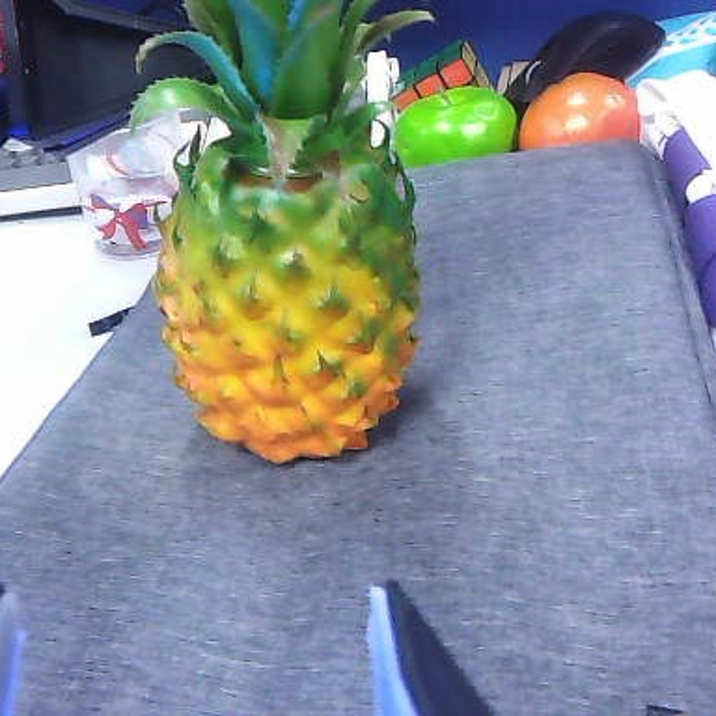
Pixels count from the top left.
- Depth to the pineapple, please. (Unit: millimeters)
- Roughly 278 millimeters.
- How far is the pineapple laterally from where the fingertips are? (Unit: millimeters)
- Right by 9 millimeters.
